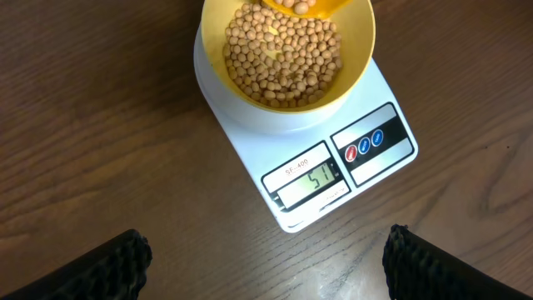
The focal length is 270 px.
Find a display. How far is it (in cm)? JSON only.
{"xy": [319, 177], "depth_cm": 24.7}
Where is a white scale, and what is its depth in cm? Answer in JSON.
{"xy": [346, 152], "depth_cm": 24.8}
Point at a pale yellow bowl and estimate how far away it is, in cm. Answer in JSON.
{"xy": [352, 19], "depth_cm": 20.0}
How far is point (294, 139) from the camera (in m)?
0.241
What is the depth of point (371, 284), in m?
0.265
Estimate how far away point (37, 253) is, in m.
0.245
